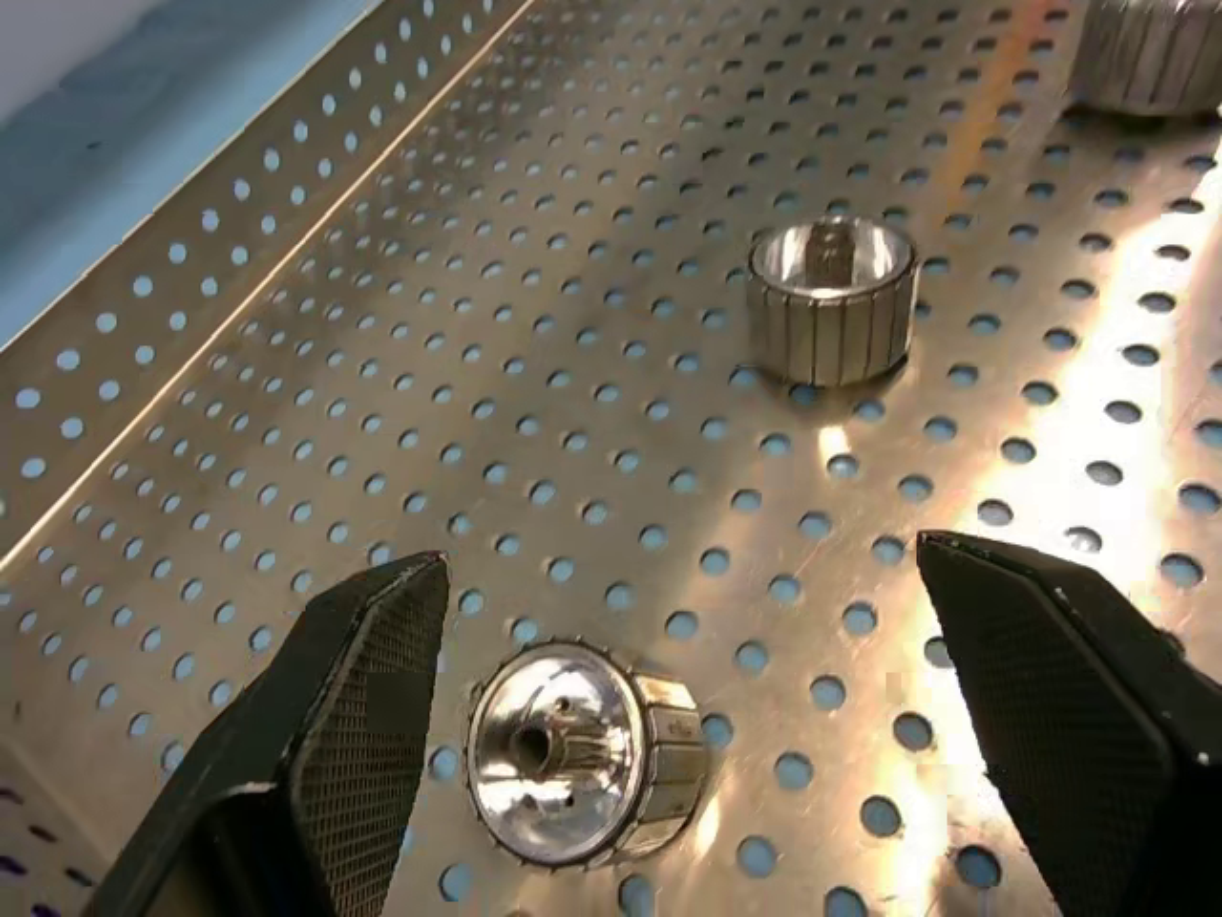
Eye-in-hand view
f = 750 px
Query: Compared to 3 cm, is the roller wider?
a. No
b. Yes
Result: b
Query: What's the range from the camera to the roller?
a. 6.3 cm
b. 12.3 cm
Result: b
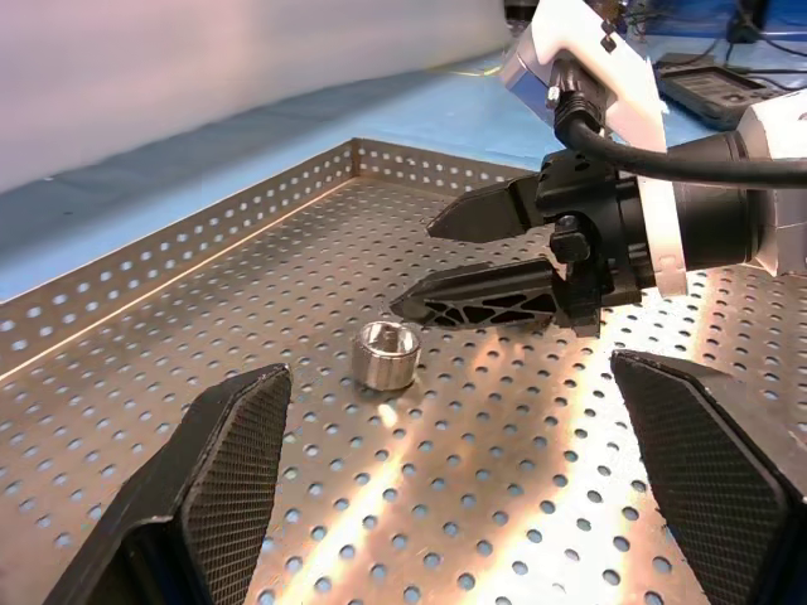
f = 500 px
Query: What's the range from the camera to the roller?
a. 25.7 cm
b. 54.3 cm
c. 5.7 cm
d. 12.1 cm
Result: a
